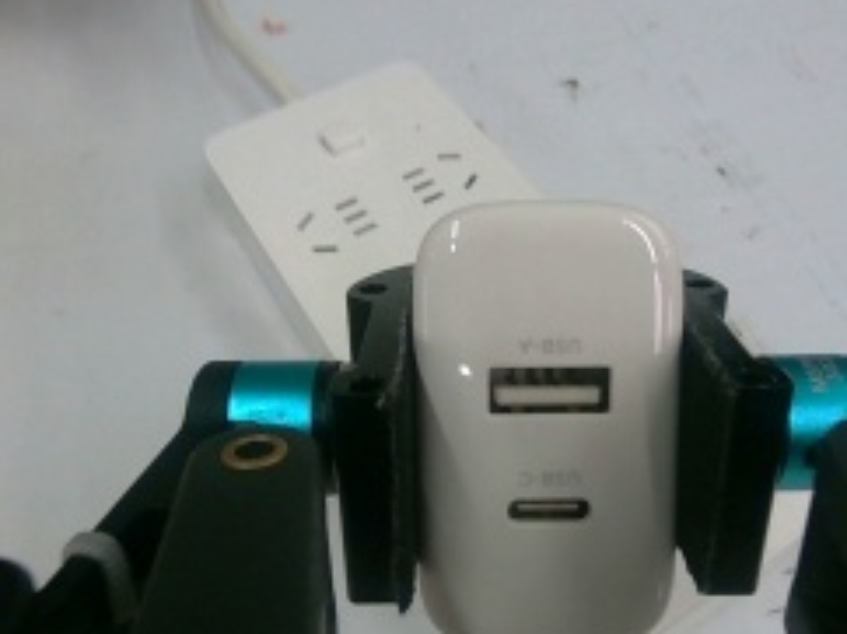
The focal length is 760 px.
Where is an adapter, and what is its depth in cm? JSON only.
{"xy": [547, 274], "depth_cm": 9.5}
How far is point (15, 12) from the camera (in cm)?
34.6
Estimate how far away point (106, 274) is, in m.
0.27
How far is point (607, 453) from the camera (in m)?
0.10
